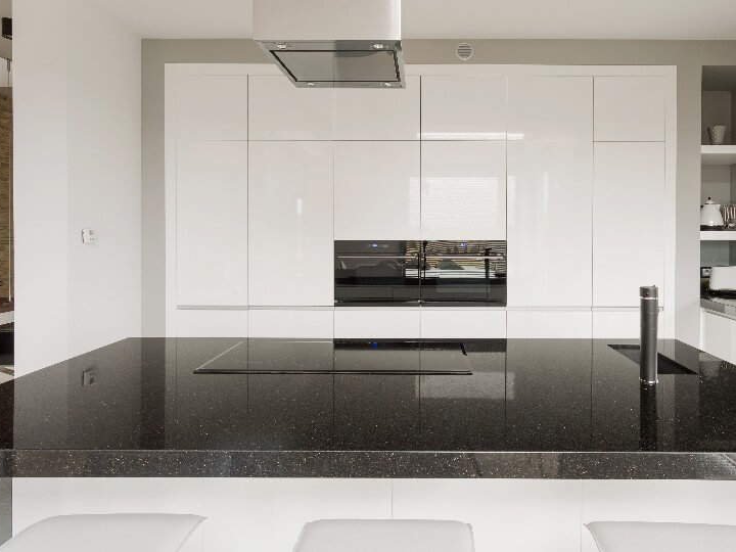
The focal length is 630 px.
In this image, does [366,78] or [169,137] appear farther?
[169,137]

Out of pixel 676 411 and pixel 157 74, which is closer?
pixel 676 411

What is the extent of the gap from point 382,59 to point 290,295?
212cm

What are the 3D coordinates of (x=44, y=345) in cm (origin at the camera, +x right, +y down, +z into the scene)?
(-158, 34, 310)

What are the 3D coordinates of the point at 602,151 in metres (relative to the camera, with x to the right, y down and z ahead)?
(1.37, -0.73, 3.71)

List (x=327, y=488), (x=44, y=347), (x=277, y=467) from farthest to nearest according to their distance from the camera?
(x=44, y=347), (x=327, y=488), (x=277, y=467)

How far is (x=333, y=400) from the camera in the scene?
1.37 m

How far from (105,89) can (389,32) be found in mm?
2298

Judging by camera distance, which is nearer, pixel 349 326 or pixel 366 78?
pixel 366 78

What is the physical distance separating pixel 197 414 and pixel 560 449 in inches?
27.1

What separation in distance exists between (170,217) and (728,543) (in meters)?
3.33

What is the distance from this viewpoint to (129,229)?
12.1 ft

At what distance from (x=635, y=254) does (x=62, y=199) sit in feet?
10.3

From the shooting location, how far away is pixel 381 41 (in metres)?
1.69

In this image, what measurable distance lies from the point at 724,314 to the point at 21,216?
3674mm

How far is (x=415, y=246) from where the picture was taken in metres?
3.78

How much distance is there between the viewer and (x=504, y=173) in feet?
12.2

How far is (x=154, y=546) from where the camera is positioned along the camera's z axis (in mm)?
1127

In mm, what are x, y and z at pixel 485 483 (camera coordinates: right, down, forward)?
(281, 497, 1522)

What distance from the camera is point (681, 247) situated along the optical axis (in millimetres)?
3770

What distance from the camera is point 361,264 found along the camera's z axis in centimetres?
378

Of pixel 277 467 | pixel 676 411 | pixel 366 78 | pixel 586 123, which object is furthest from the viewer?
pixel 586 123

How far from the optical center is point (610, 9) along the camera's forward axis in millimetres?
3267
